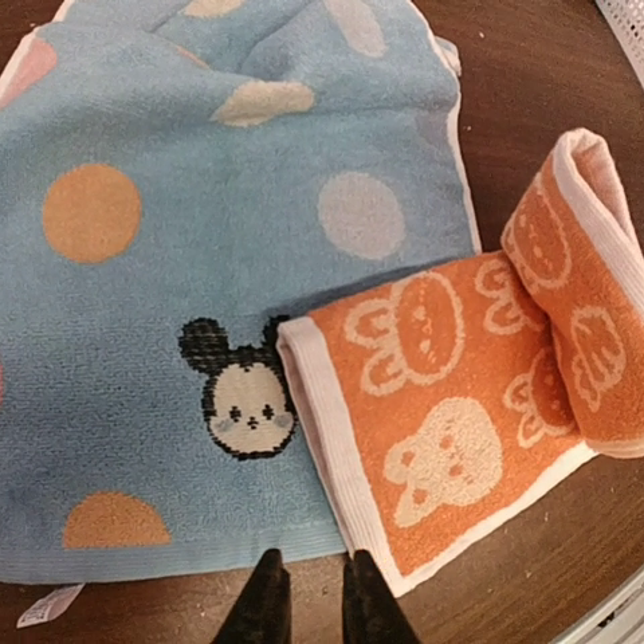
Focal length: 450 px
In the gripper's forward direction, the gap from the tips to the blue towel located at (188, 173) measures 135 mm.
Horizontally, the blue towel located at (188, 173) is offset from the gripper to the left.
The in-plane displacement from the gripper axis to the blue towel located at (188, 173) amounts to 57 mm left and 75 mm up.
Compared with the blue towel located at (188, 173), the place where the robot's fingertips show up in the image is lower.
